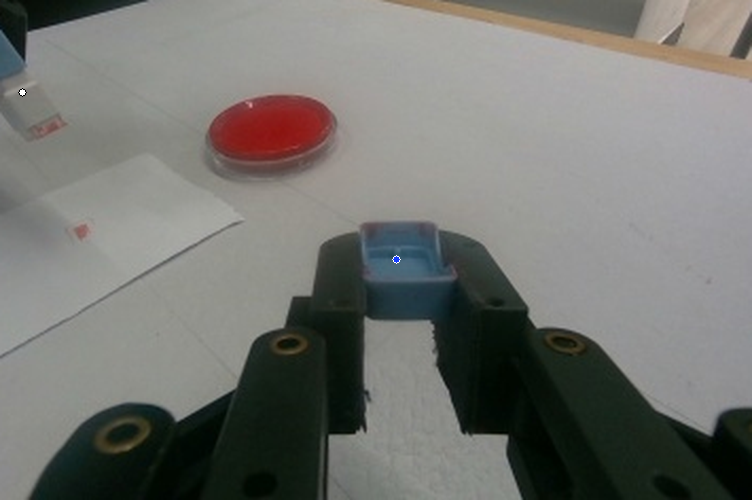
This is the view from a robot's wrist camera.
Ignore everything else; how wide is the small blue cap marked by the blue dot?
The small blue cap marked by the blue dot: about 1.8 cm.

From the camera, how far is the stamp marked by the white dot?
Close to 19.1 cm.

